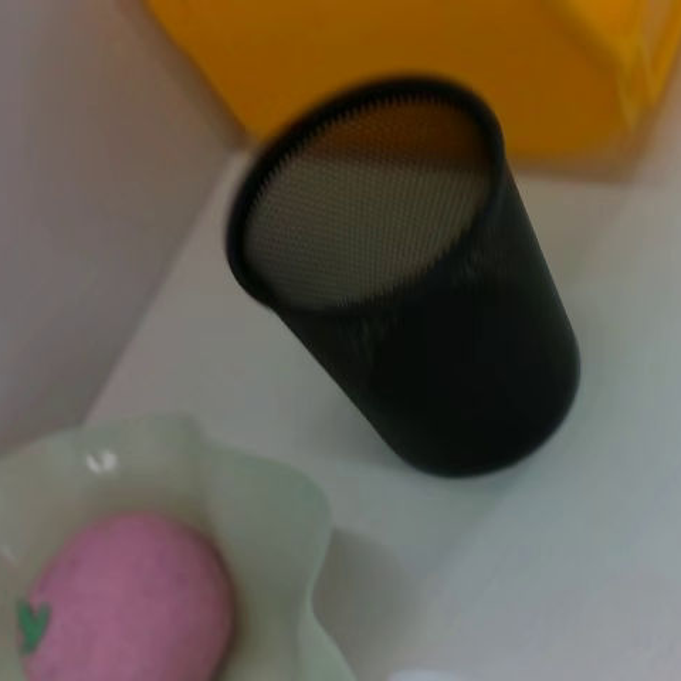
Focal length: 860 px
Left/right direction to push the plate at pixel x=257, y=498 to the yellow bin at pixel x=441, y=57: right.
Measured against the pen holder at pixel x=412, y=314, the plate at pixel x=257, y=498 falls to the left in the image.
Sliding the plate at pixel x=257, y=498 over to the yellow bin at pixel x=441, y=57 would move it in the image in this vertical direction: up.
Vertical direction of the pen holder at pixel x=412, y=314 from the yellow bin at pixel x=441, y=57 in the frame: down
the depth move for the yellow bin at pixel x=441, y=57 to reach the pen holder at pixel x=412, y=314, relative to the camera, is closer
